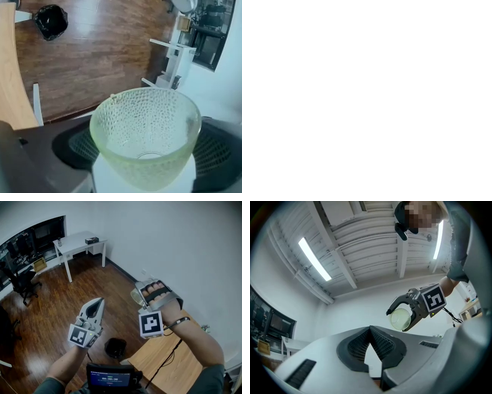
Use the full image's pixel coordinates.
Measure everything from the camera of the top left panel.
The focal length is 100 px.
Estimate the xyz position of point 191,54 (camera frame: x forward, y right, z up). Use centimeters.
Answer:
(132.8, 115.4, 66.0)

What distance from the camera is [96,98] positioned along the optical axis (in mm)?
1443

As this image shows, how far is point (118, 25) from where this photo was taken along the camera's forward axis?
102.3 centimetres

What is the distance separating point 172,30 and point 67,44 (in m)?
1.978

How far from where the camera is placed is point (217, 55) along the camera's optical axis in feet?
4.267

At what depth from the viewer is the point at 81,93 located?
1.252 metres

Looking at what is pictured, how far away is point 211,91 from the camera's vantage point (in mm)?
1488

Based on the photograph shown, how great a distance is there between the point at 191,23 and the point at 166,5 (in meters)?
0.858

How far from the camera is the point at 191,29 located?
5.188ft

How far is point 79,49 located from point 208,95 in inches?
88.09

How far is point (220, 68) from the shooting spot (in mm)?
1230

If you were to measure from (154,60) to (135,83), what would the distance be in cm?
60.1

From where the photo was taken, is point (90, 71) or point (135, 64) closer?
point (90, 71)

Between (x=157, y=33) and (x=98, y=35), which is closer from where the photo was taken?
(x=98, y=35)

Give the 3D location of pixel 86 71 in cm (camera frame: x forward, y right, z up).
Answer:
(113.9, -40.0, 26.2)

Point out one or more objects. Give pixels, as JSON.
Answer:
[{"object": "cup", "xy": [145, 132]}]

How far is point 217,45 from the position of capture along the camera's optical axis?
4.303 ft

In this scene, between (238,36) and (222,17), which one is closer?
(238,36)
